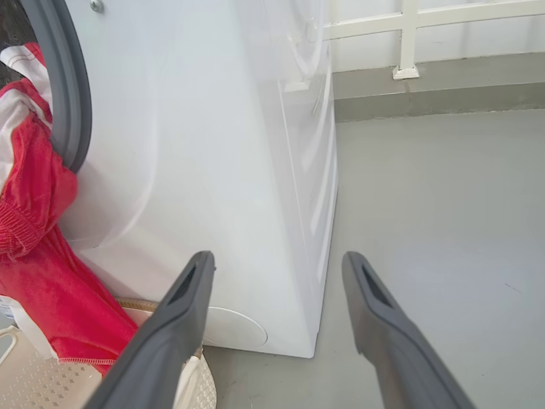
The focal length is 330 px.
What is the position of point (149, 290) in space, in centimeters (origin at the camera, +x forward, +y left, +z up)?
(35.4, 13.8, -9.5)

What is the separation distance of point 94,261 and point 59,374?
8.23 inches

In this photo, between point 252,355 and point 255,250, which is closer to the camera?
point 255,250

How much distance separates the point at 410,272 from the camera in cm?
49.3

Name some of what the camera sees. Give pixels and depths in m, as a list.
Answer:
- washing machine (215,137): 0.209 m
- basket (9,401): 0.360 m
- white railing (406,31): 0.809 m

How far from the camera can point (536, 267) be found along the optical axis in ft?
1.50

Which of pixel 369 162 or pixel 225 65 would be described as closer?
pixel 225 65

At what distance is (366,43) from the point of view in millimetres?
895

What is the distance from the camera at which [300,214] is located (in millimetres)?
281

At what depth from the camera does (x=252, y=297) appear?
0.32m

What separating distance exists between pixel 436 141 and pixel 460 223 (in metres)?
0.28

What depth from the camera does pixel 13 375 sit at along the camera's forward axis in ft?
1.22

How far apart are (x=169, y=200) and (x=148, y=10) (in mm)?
133

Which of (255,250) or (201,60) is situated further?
(255,250)

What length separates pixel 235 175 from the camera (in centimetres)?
22.5

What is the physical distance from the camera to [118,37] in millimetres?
196

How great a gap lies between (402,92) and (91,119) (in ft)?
2.60

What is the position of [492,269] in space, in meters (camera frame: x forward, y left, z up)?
(0.471, -0.315, -0.093)
